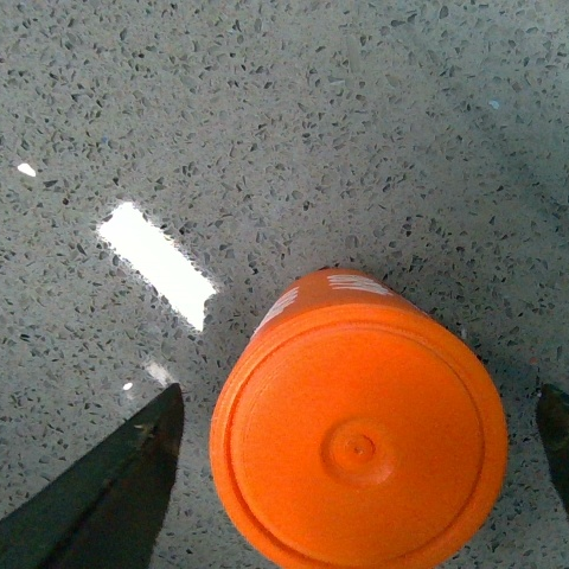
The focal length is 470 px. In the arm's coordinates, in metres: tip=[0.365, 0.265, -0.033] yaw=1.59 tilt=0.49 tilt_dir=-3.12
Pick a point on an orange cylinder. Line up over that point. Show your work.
Orange cylinder: pixel (359, 443)
Going straight down, the gripper lands at: (349, 396)
Gap right in the picture ~ -0.001 m
Gap up in the picture ~ 0.000 m
Picture right, in the arm's axes = (cos(yaw), sin(yaw)) = (cos(1.59), sin(1.59)) = (-0.019, 1.000)
Picture up, in the arm's axes = (-sin(yaw), cos(yaw)) = (-1.000, -0.019)
Move = gap right * picture right + gap up * picture up = -0.001 * (-0.019, 1.000) + 0.000 * (-1.000, -0.019) = (0.000, -0.001) m
Target = tip + move = (0.365, 0.265) + (0.000, -0.001) = (0.365, 0.264) m
Length of the move = sqrt(0.000**2 + (-0.001)**2) = 0.001 m
Already lined up (within 0.02 m)? 0.001 < 0.02, so yes
